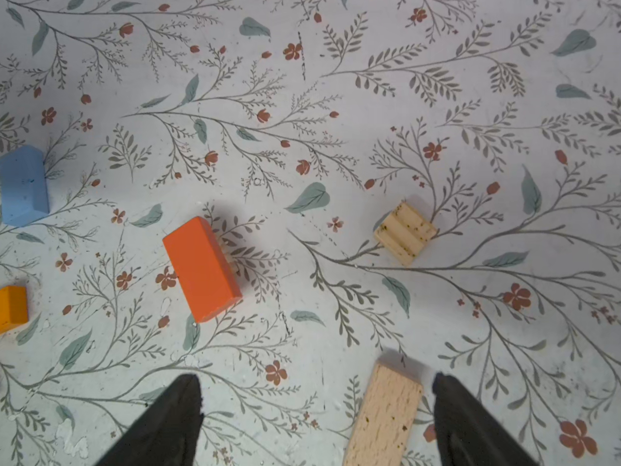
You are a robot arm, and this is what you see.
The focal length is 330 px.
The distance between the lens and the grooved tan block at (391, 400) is 7.7in.
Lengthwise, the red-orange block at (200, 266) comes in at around 2.4in.
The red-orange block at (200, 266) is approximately 1.3in in width.
